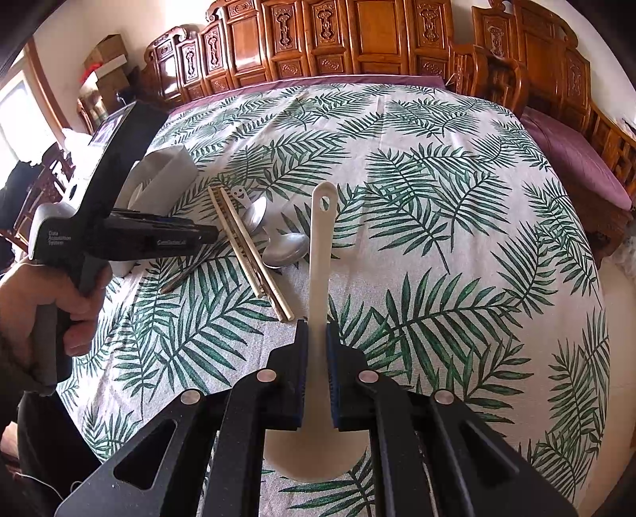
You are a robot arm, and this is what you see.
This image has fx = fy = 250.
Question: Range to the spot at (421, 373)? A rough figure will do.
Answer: 6 in, roughly.

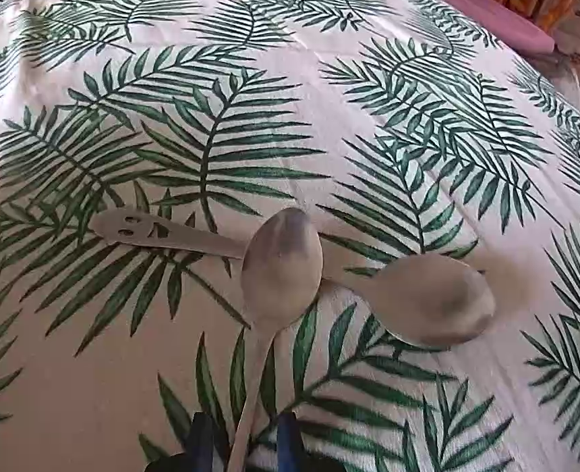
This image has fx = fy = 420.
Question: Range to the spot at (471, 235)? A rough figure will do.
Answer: 8 in, roughly.

